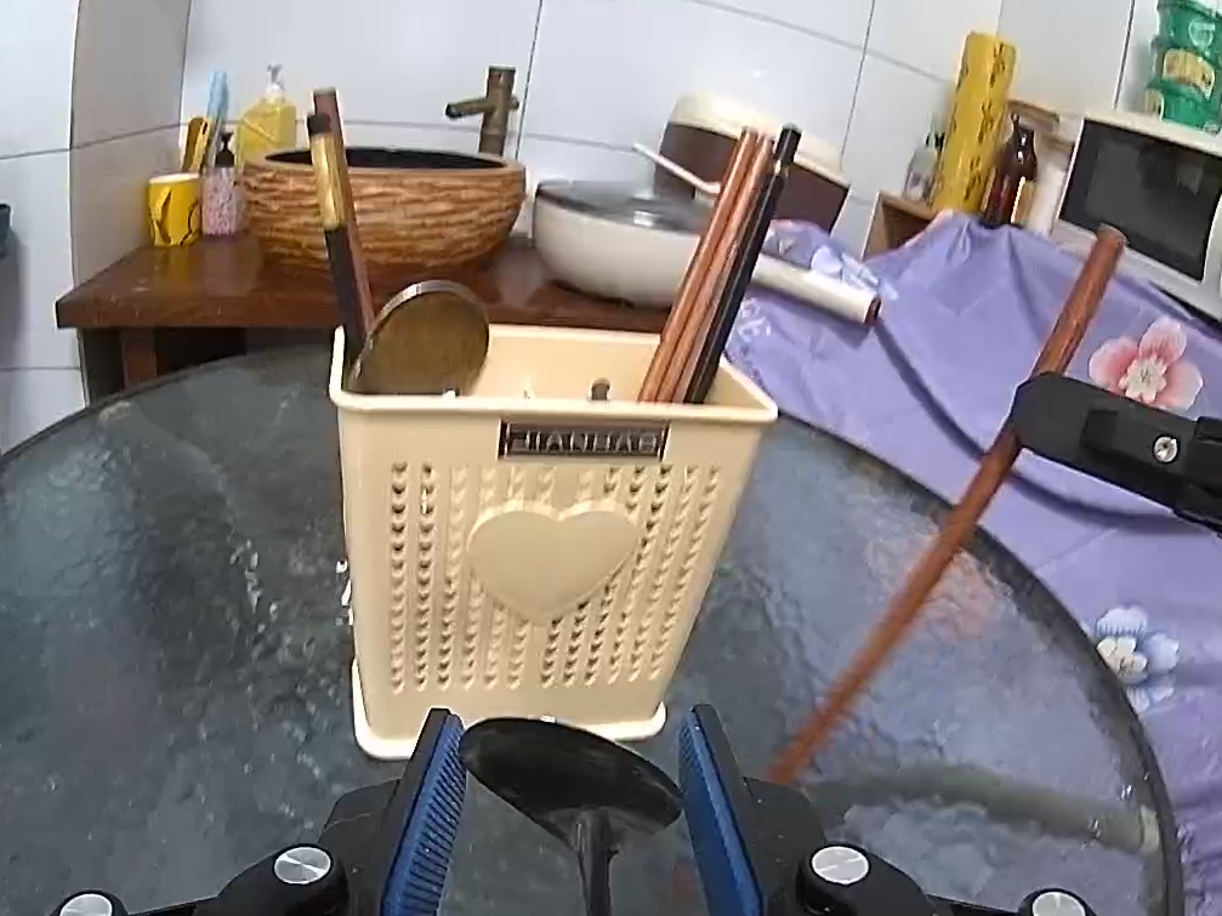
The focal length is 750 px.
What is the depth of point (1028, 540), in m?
0.719
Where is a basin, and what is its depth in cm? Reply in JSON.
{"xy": [397, 199], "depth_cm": 77.4}
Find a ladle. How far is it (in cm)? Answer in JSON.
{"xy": [427, 339], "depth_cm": 25.0}
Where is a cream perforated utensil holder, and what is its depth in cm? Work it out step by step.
Pixel: (549, 557)
Edges: (347, 547), (734, 517)
Size in the image = sqrt((734 - 347)**2 + (547 - 517)**2) = 388 px
Real size ~ 13.2 cm
Distance from the camera = focal length * real size / size in the image = 750 * 13.2 / 388 = 25.5 cm
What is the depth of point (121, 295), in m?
0.750
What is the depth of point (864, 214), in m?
1.284
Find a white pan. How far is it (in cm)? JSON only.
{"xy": [627, 242], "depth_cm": 82.9}
